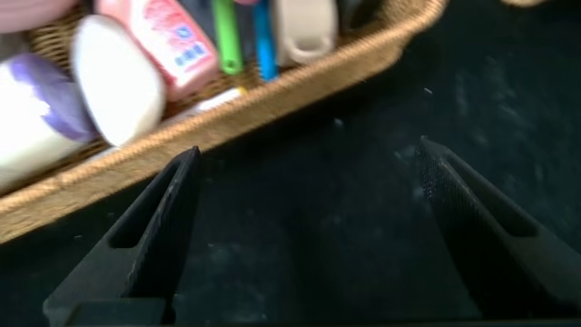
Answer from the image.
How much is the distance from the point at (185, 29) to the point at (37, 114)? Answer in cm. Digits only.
11

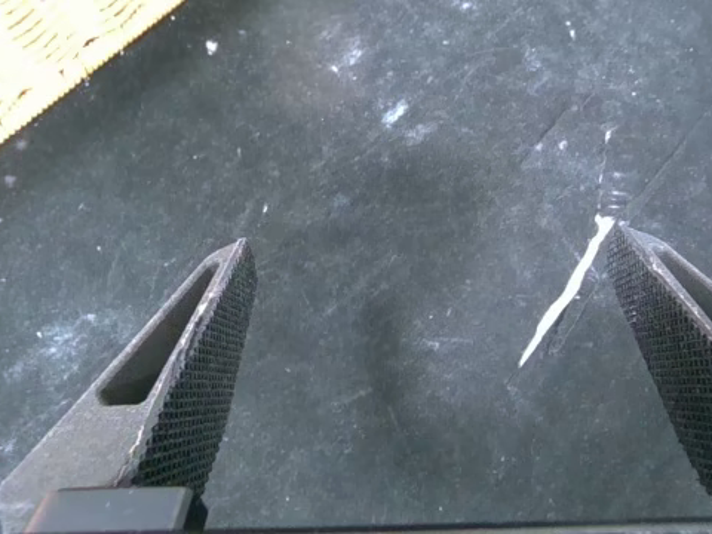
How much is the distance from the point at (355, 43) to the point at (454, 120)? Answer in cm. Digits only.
6

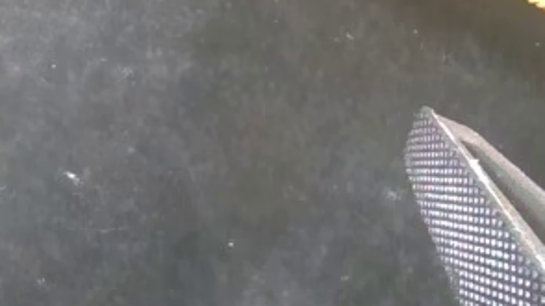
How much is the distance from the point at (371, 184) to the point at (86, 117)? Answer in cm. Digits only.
10

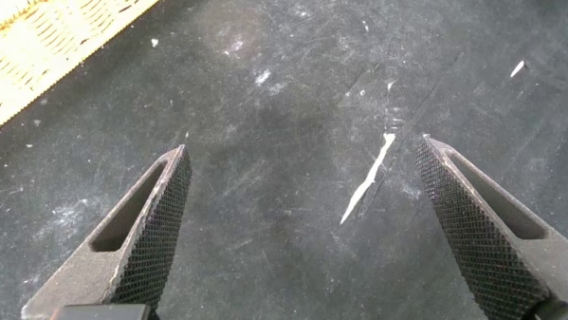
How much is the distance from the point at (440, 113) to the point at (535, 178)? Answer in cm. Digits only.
10

